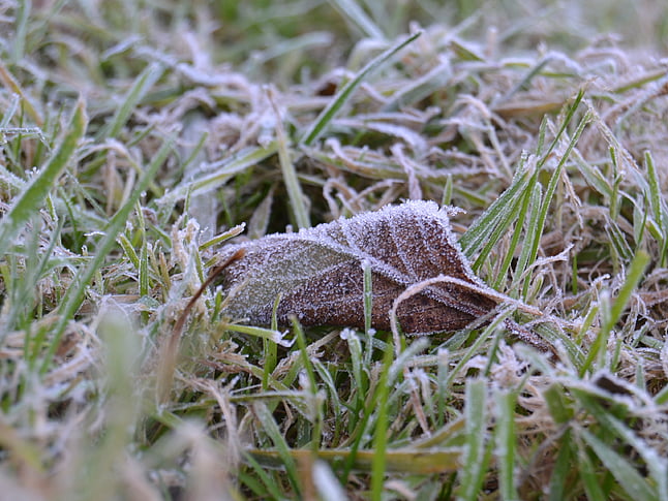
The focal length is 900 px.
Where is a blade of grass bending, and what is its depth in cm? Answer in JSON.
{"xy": [100, 254], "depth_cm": 15.8}
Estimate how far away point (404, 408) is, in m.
0.164
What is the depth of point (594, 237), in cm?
20.9
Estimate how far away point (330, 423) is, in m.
0.170
